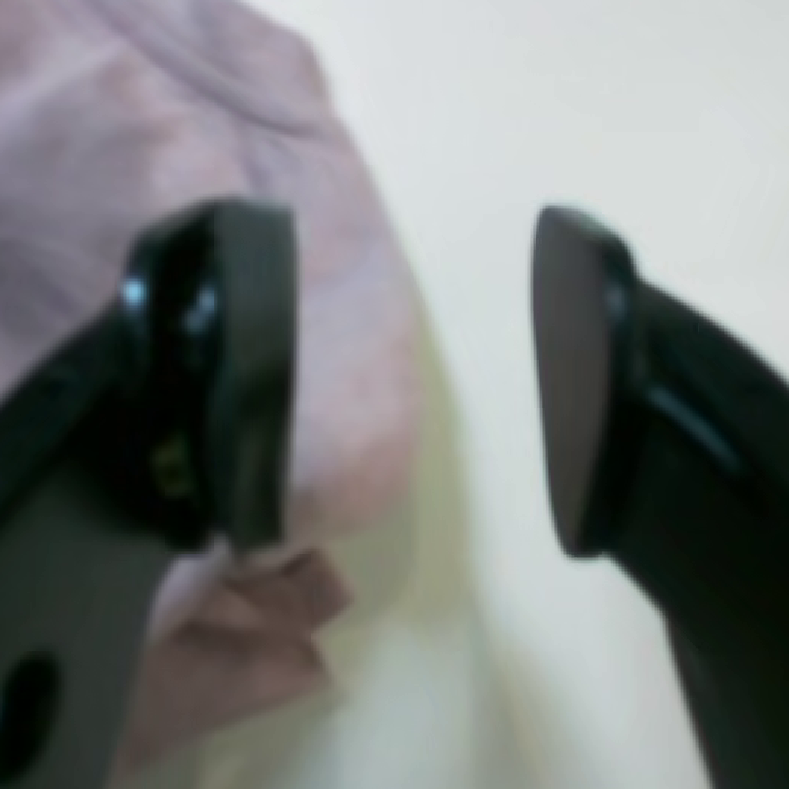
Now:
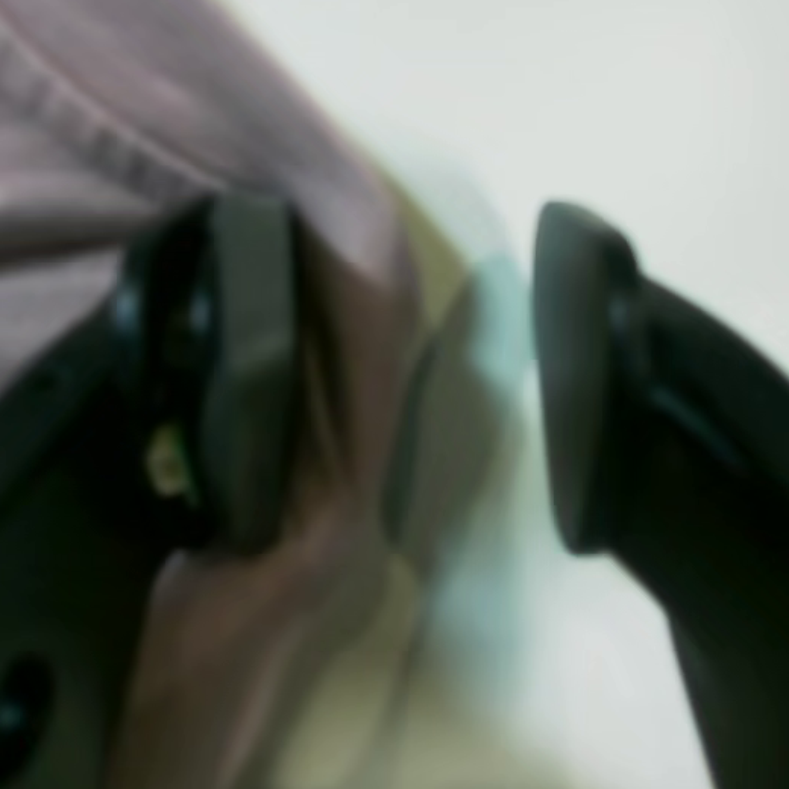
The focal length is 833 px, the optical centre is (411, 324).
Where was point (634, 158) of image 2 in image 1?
out of view
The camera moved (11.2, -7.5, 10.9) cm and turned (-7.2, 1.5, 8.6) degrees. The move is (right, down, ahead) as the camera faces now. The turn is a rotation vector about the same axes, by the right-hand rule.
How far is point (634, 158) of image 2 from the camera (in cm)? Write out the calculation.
Same point in image 1: out of view, so can't triangulate
Depth ≈ 12.2 cm
